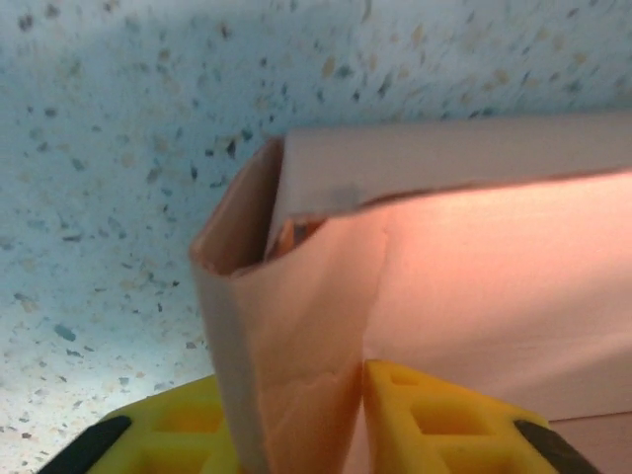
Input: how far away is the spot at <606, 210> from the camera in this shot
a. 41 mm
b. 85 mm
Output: b
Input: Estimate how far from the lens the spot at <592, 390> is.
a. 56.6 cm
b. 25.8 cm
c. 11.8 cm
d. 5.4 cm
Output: c
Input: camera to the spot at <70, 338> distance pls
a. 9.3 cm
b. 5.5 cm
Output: a
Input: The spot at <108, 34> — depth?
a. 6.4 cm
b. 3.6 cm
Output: a
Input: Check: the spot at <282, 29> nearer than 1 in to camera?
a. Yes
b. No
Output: b
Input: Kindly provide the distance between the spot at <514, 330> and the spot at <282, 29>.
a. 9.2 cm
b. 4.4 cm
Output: a
